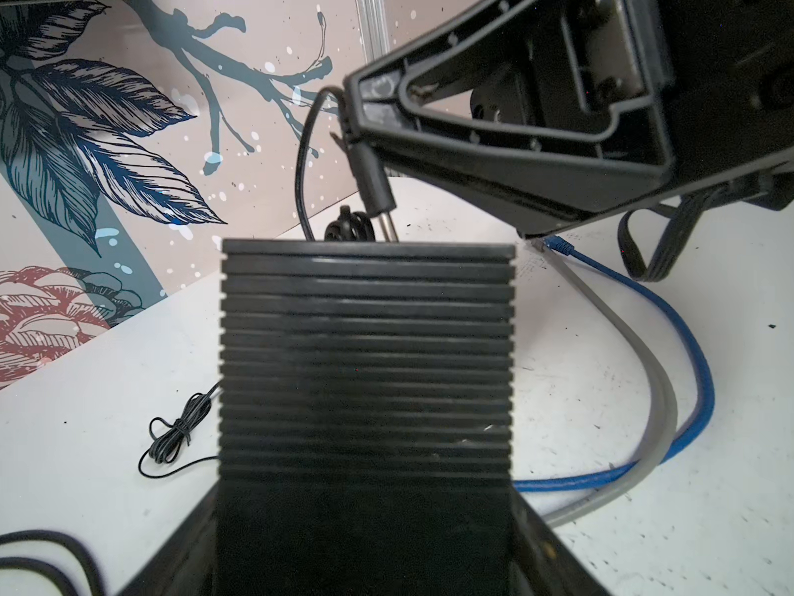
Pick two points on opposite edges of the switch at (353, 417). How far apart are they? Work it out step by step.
Actual size ≈ 6.3 cm
Edge pixels: (219, 417), (511, 419)
Size in the image = √((511 − 219)² + (419 − 417)²) = 292 px
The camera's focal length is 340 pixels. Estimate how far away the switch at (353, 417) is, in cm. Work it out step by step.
Distance = focal length × actual size / size in the image = 340 × 6.3 / 292 = 7.3 cm
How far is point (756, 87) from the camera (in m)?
0.068
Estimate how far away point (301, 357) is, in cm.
7.2
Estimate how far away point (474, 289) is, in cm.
7.2
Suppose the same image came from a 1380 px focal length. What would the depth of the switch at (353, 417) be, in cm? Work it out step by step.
Distance = focal length × actual size / size in the image = 1380 × 6.3 / 292 = 29.8 cm
